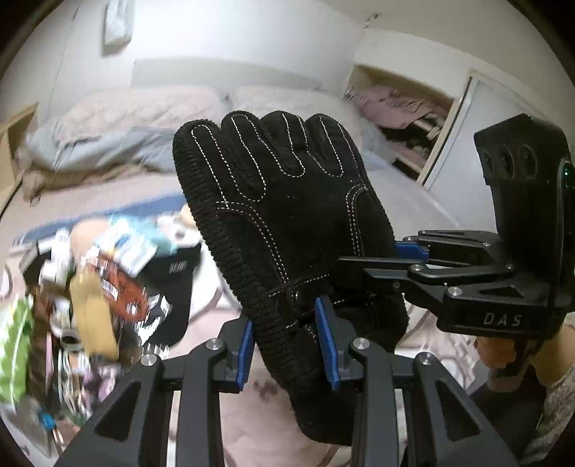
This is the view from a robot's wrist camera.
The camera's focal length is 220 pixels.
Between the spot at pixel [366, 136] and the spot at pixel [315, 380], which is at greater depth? the spot at pixel [366, 136]
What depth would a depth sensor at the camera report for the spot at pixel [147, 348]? 21.7 cm
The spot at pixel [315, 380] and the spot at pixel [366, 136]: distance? 122.6 cm
